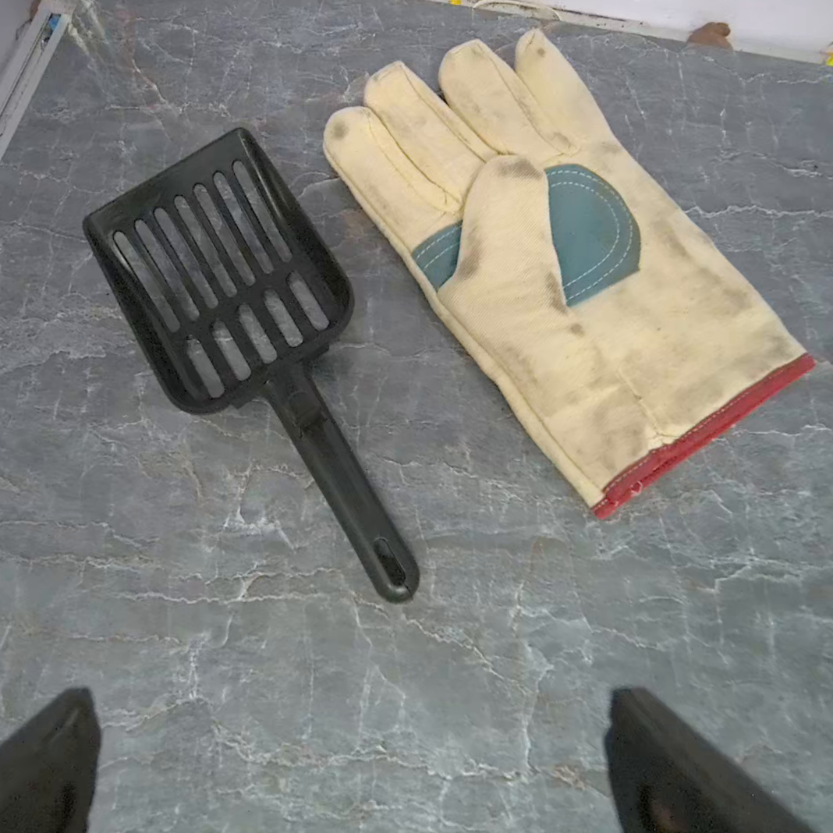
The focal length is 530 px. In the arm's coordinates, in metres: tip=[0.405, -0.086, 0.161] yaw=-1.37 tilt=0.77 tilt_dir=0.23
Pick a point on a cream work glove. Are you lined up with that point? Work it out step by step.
Cream work glove: at (561, 266)
Going straight down, the gripper lands at: (355, 640)
Error right in the image ≈ 0.108 m
Error up in the image ≈ 0.168 m
Image right, in the arm's axes = (cos(yaw), sin(yaw)) = (cos(-1.37), sin(-1.37)) = (0.199, -0.980)
Image up, in the arm's axes = (-sin(yaw), cos(yaw)) = (0.980, 0.199)
Move = error right × image right + error up × image up = 0.108 × (0.199, -0.980) + 0.168 × (0.980, 0.199) = (0.186, -0.072) m
Goal = tip + move = (0.405, -0.086) + (0.186, -0.072) = (0.591, -0.158) m
Distance to move = √(0.186² + (-0.072)²) = 0.199 m
Lined up (within 0.02 m)? 0.199 ≥ 0.02, so no
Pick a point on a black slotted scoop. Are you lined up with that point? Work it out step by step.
Black slotted scoop: at (230, 281)
Going straight down, the gripper lands at: (355, 640)
Error right in the image ≈ -0.066 m
Error up in the image ≈ 0.169 m
Image right, in the arm's axes = (cos(yaw), sin(yaw)) = (cos(-1.37), sin(-1.37)) = (0.199, -0.980)
Image up, in the arm's axes = (-sin(yaw), cos(yaw)) = (0.980, 0.199)
Move = error right × image right + error up × image up = -0.066 × (0.199, -0.980) + 0.169 × (0.980, 0.199) = (0.152, 0.098) m
Goal = tip + move = (0.405, -0.086) + (0.152, 0.098) = (0.557, 0.012) m
Distance to move = √(0.152² + 0.098²) = 0.181 m
Lined up (within 0.02 m)? 0.181 ≥ 0.02, so no
